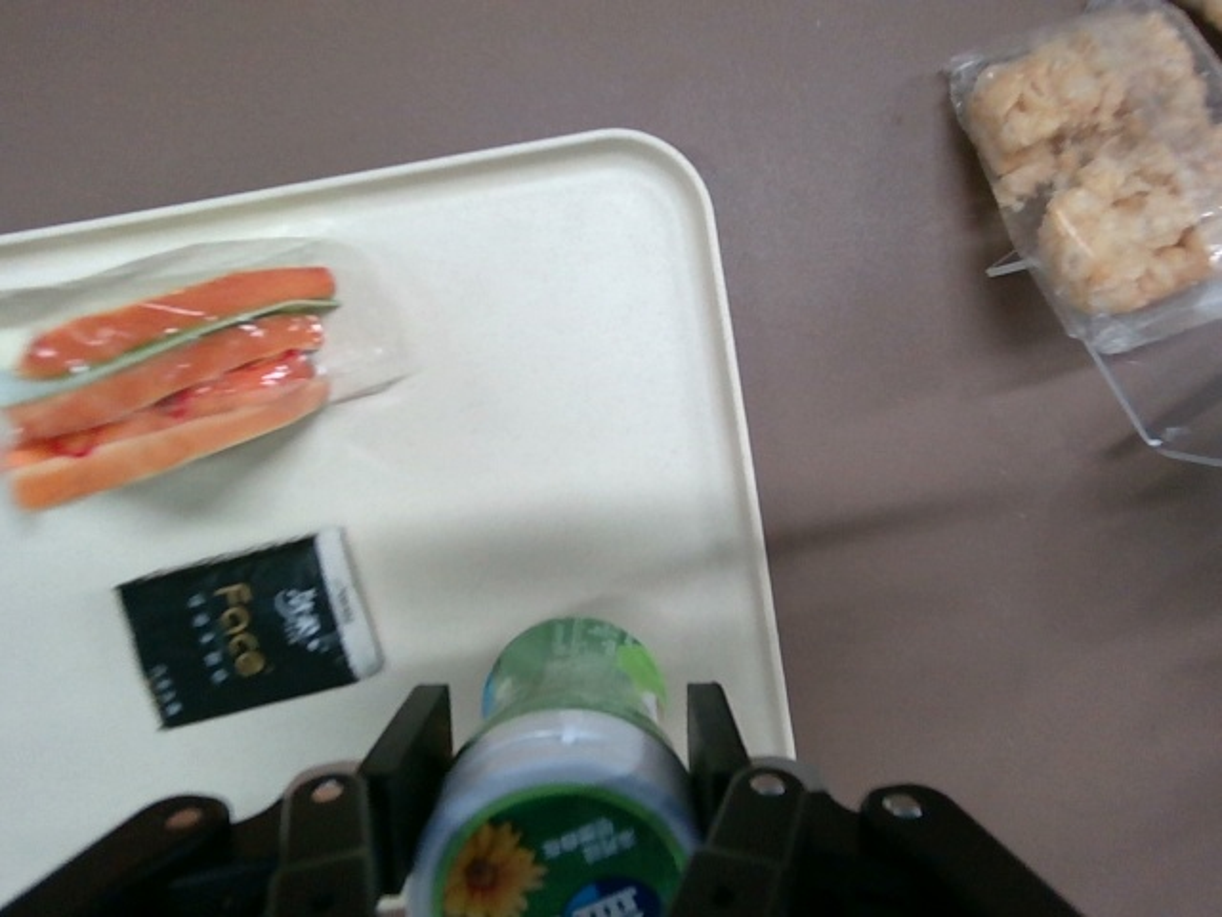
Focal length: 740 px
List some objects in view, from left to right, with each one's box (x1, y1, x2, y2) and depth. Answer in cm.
- white tray: [0, 132, 792, 902], 27.1 cm
- wrapped sandwich: [0, 243, 340, 510], 19.1 cm
- dark green packet: [116, 527, 382, 728], 24.8 cm
- clear plastic stand: [985, 252, 1222, 466], 27.1 cm

